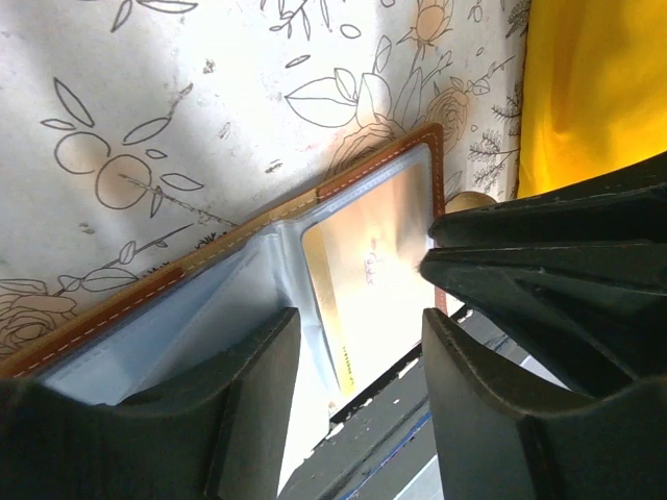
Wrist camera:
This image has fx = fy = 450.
Would a robot that picked up the thin credit card @ (367, 244) and carried it to the brown cover @ (39, 354) need to move it farther from the camera or closer to the camera? Answer in JSON.
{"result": "closer"}
In the photo, is the thin credit card @ (367, 244) right or left of the brown cover @ (39, 354)? Answer in JSON.
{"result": "right"}
The thin credit card @ (367, 244) is the goal: which vertical direction on screen gets the brown cover @ (39, 354) there? Answer in JSON.
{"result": "up"}
